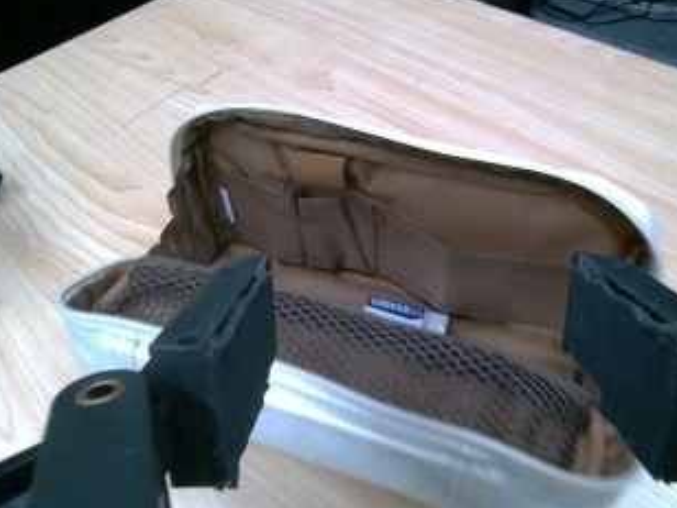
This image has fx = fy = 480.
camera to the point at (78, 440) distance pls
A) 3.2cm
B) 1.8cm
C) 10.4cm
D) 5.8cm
D)

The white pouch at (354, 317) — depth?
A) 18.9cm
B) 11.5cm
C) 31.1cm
A)

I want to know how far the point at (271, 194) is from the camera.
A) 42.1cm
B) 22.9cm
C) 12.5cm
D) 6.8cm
B)

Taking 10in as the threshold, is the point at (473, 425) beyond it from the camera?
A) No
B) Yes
A)

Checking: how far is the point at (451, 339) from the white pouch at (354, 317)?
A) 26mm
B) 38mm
B)

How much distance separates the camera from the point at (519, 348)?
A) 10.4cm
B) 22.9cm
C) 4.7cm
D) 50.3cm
B)

